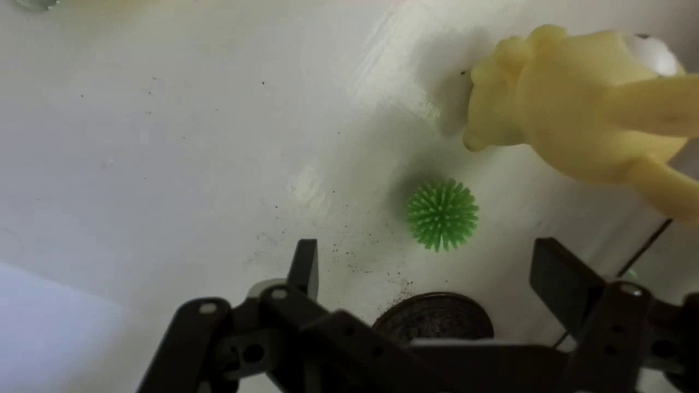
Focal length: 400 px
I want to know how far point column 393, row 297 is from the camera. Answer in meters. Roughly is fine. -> 0.26 meters
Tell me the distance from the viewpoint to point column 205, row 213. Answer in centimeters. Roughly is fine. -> 22 centimeters
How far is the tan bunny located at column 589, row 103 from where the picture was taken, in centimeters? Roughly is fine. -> 13 centimeters
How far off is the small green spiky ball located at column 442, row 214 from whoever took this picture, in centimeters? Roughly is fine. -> 21 centimeters
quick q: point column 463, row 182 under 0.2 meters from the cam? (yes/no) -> no
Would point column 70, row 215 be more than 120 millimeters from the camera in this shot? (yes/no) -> yes
